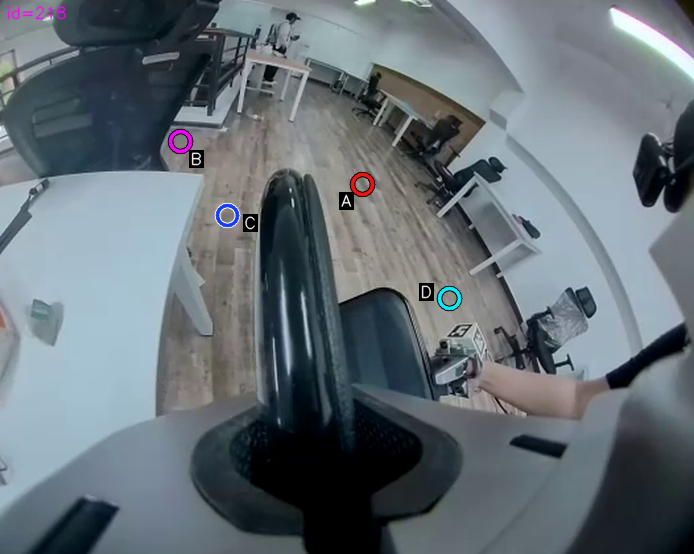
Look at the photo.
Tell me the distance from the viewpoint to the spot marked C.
about 1.10 m
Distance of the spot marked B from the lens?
about 1.24 m
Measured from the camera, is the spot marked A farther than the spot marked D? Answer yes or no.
yes
